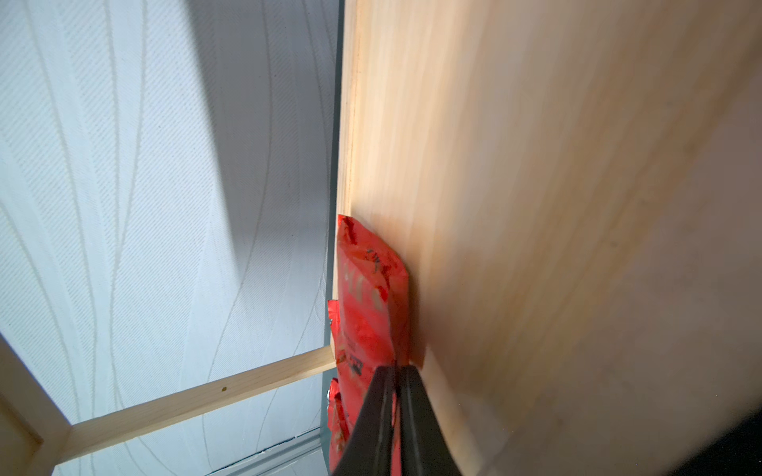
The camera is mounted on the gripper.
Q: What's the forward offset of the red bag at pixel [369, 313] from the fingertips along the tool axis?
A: Something like 0.019 m.
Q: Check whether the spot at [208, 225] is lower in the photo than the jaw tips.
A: No.
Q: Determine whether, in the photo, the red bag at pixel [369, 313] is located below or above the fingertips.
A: In the photo, the red bag at pixel [369, 313] is above the fingertips.
